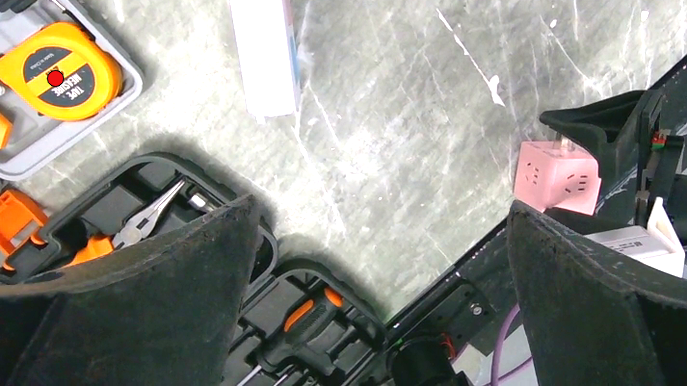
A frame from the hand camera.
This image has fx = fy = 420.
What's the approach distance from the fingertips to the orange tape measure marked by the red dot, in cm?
About 13.2 centimeters.
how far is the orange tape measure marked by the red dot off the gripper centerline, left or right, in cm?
Left: 22.6 centimeters.
